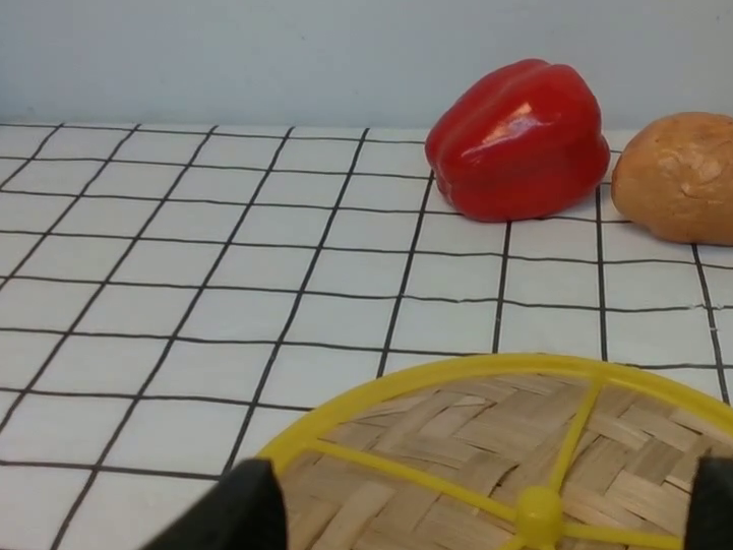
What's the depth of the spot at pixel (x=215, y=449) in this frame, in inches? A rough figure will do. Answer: 14
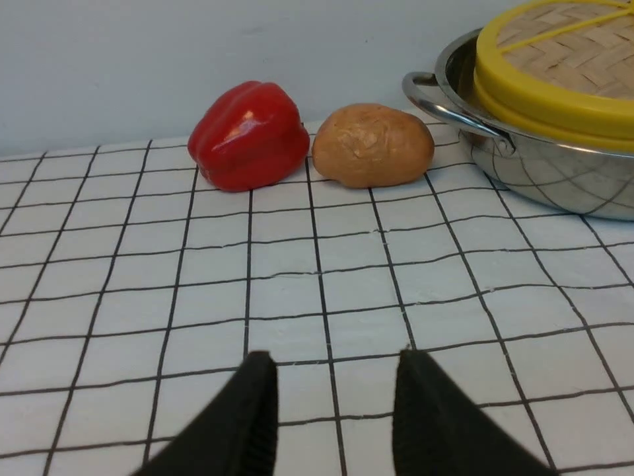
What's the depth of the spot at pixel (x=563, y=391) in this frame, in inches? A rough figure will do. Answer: 12
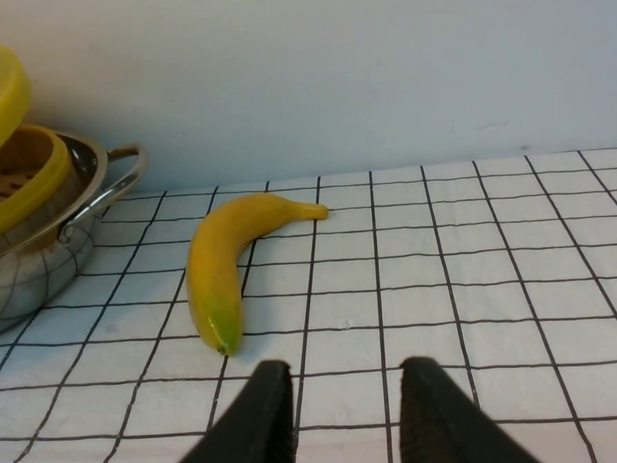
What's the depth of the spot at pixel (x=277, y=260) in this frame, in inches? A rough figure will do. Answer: 19
